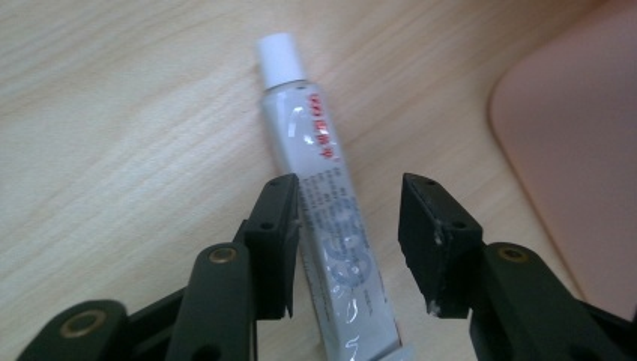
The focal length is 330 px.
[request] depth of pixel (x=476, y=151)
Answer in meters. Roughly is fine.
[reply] 0.14 m.
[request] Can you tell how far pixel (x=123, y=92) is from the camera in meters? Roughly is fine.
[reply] 0.11 m.
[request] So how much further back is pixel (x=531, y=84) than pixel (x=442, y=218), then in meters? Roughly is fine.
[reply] 0.04 m.
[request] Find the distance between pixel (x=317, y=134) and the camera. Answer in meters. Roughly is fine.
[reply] 0.10 m.
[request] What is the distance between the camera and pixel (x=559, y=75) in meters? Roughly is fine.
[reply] 0.10 m.
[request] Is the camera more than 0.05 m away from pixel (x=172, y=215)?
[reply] Yes.
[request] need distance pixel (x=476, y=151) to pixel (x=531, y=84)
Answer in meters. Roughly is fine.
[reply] 0.03 m.
